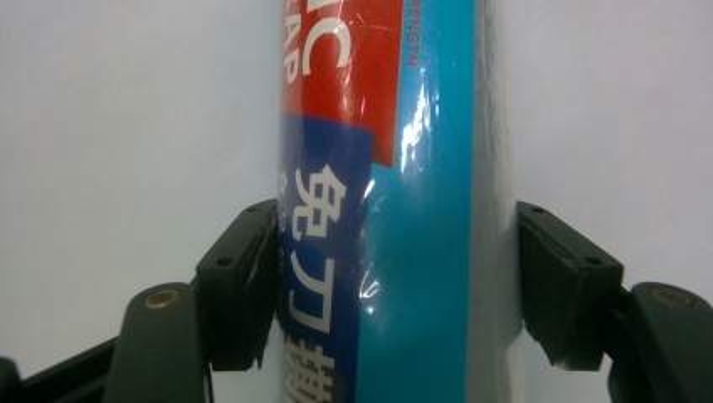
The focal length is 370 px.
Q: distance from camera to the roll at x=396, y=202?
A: Around 0.068 m
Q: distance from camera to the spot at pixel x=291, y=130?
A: Around 0.077 m
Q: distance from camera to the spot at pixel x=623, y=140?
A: Around 0.143 m
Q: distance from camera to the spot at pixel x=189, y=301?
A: Around 0.065 m
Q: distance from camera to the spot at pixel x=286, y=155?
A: Around 0.079 m
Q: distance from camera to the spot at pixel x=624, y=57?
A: Around 0.146 m
